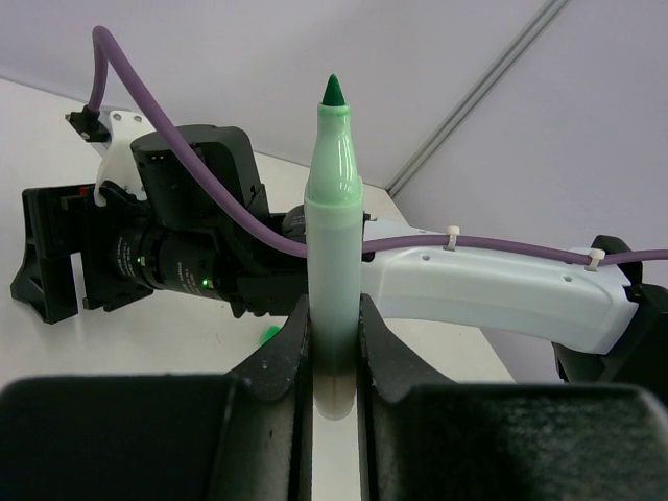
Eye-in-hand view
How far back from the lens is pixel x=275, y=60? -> Maybe 68.9 cm.
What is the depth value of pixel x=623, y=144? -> Roughly 73.7 cm from the viewpoint.
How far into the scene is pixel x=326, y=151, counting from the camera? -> It's about 9.2 cm away.
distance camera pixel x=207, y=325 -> It's roughly 45.2 cm from the lens.
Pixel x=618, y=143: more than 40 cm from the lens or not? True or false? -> true
